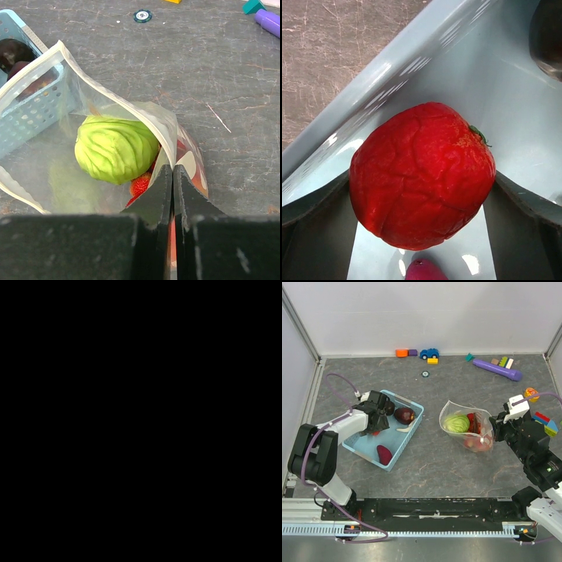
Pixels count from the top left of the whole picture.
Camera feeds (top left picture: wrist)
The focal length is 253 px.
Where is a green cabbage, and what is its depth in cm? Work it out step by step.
Position in the image: (113, 149)
Endpoints: (110, 182), (122, 118)
Size in pixels = sqrt((122 - 110)^2 + (182 - 118)^2) = 65 px
True size ≈ 7.1 cm
Depth = focal length * true size / size in pixels = 253 * 7.1 / 65 = 27.6 cm
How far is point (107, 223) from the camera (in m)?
0.033
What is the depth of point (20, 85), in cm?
20.3
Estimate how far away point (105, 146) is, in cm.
26.4
